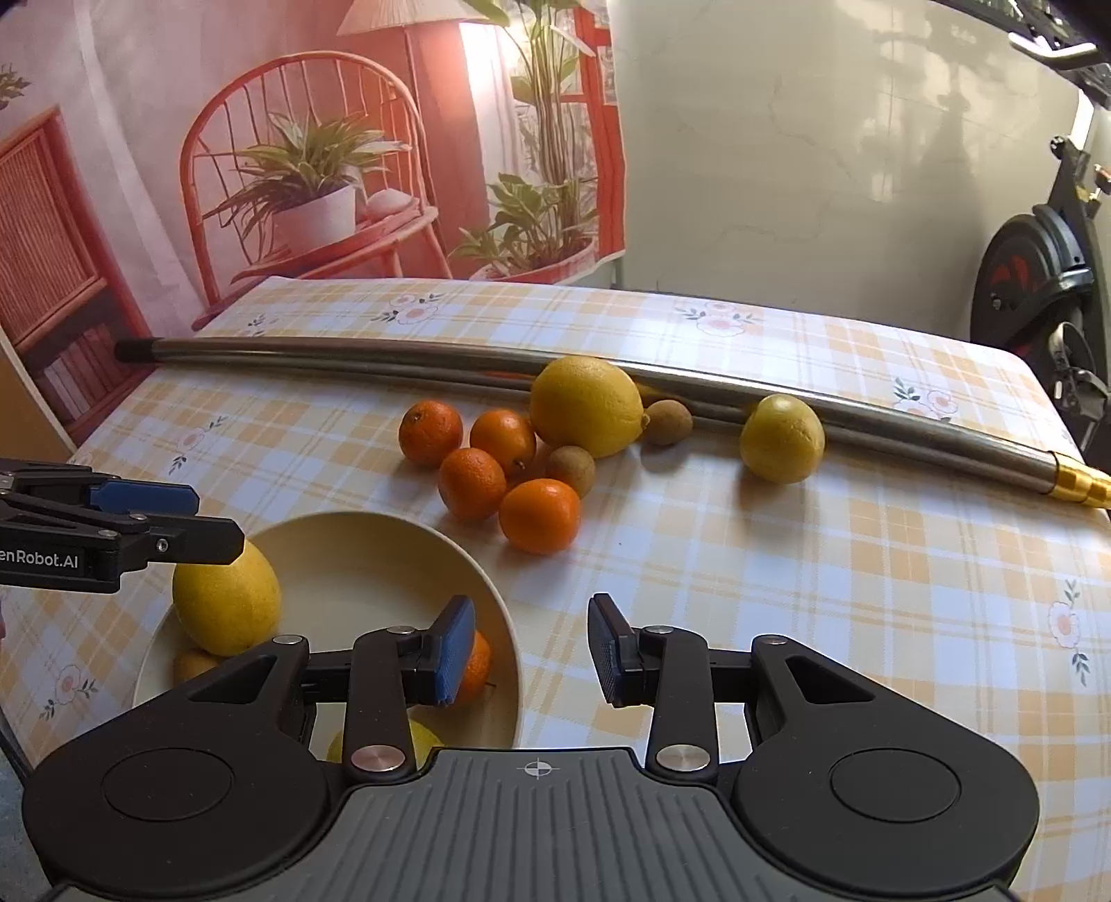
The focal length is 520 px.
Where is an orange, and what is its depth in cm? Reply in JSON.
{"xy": [538, 515], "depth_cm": 23.7}
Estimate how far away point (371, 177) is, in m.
0.704
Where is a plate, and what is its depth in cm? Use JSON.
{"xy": [353, 574], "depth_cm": 25.0}
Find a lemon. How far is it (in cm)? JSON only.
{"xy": [229, 606], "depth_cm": 19.6}
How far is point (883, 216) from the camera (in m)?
0.957
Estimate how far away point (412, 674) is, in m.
0.090
